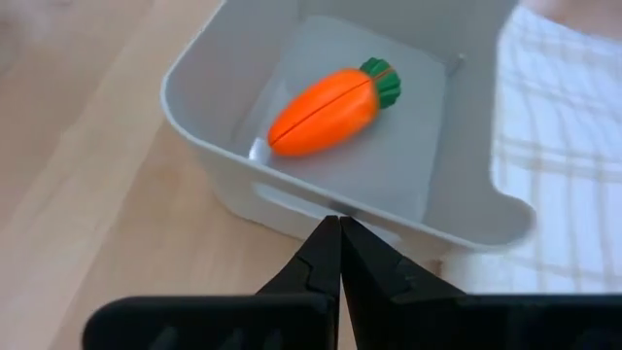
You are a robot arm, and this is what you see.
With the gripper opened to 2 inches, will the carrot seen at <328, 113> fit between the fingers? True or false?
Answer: True.
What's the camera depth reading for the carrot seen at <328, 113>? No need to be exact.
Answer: 7 inches.
